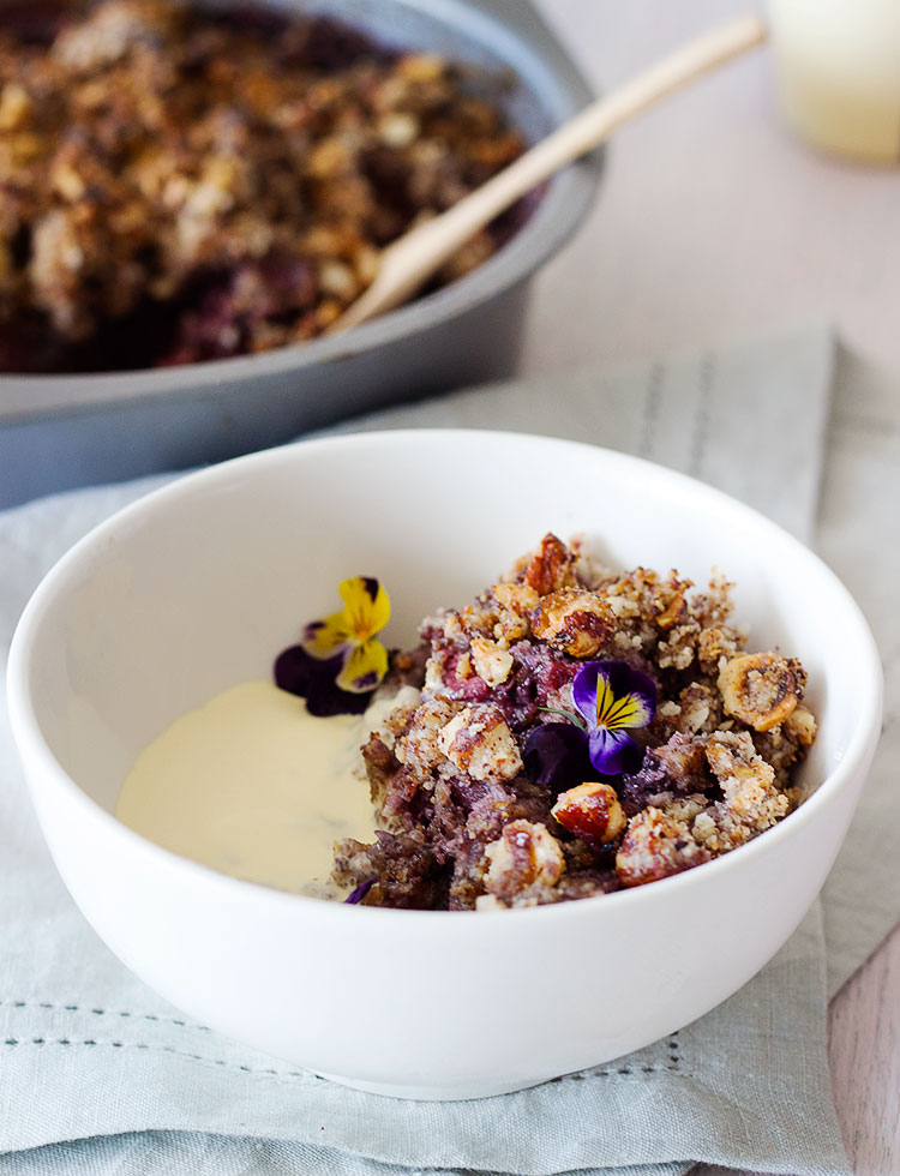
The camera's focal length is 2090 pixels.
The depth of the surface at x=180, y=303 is 0.548 metres.
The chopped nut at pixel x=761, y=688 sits 0.351 metres from the camera.
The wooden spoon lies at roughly 0.522 metres from the camera.
